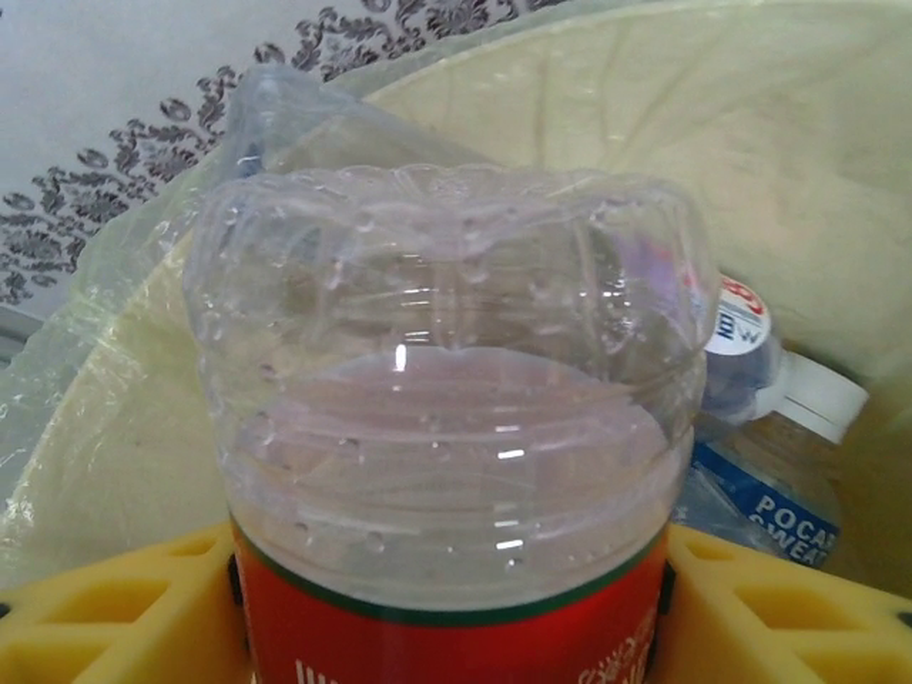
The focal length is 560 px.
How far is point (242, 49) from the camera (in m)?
0.27
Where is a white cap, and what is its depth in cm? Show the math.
Location: (824, 399)
Edge pixels: (788, 382), (854, 419)
Span in the image = √((854 - 788)² + (419 - 382)²) = 76 px
Actual span ≈ 2.5 cm
Depth = focal length · actual span / span in the image = 560 · 2.5 / 76 = 18.4 cm
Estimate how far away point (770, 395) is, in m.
0.18
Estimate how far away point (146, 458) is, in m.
0.16
